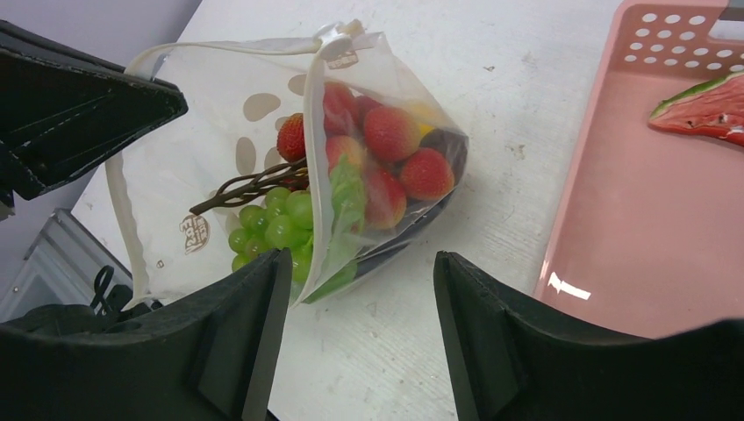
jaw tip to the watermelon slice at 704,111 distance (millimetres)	323
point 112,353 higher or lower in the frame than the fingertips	lower
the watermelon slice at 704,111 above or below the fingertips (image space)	above
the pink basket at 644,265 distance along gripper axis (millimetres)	80
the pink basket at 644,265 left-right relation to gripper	right
